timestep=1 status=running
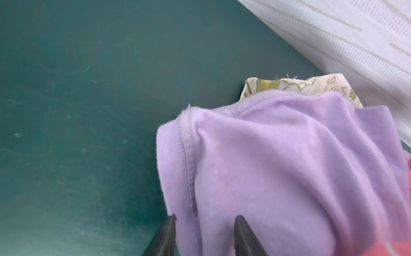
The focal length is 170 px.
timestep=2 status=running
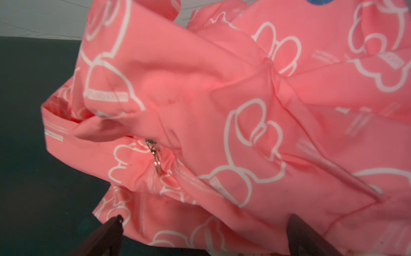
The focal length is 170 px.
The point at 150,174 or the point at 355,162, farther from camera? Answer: point at 150,174
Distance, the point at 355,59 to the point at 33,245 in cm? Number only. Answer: 29.4
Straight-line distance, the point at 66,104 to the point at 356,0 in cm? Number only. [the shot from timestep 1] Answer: 22.0
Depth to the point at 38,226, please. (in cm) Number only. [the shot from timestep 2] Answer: 16.7
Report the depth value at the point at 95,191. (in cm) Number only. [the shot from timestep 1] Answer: 10.0
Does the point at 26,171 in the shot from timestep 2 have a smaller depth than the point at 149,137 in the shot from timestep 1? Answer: no
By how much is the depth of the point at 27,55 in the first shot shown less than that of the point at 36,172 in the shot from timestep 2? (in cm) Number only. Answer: 11.1
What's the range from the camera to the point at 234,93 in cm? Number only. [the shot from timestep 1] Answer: 14.4
